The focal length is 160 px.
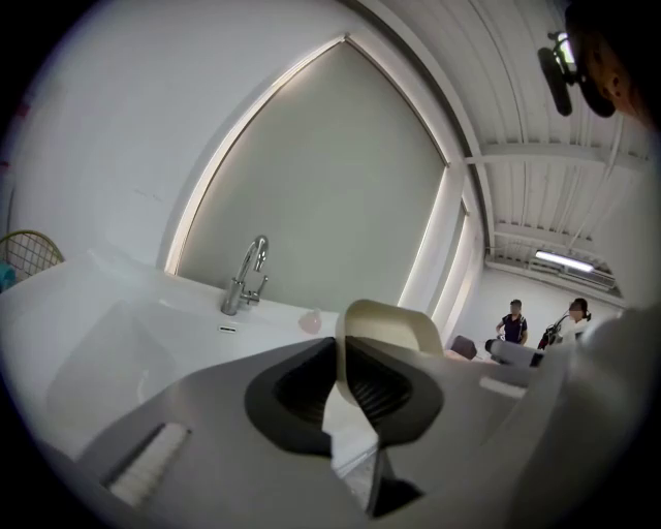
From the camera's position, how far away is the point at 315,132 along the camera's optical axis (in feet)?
2.008

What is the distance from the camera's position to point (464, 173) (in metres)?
1.260

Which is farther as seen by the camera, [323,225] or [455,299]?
[455,299]

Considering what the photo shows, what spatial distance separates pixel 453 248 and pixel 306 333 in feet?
7.143

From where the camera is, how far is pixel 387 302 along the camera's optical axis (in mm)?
1215

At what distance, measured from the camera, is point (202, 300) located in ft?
1.125

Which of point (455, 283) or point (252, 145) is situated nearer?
point (252, 145)

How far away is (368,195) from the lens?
860 mm

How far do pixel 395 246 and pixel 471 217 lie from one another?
186.6 centimetres

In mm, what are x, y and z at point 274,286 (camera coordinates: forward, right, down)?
(674, -268, 116)

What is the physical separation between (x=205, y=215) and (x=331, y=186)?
0.565 metres

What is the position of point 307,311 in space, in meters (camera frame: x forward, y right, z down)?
(0.606, -0.105, 0.203)

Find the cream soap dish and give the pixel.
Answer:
(395,322)

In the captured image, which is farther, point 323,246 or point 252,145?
point 323,246

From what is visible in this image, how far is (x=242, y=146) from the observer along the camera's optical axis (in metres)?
0.474

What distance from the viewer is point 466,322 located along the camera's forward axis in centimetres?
253.6

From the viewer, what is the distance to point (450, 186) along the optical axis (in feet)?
4.227

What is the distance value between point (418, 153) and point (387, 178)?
1.756ft

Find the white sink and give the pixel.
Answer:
(115, 341)
